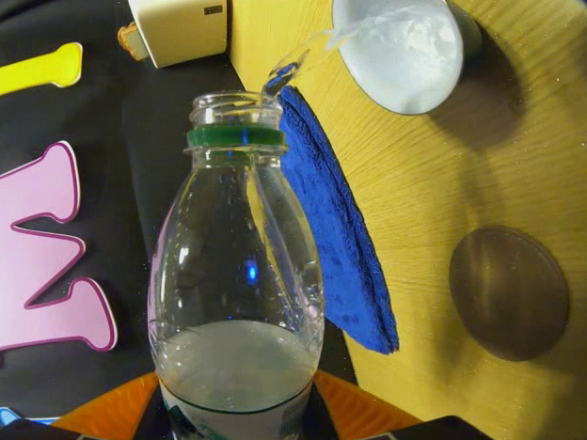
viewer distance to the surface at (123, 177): 0.401 meters.
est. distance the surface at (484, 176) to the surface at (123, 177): 0.444 meters.
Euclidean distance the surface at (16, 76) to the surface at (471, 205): 0.765 meters.
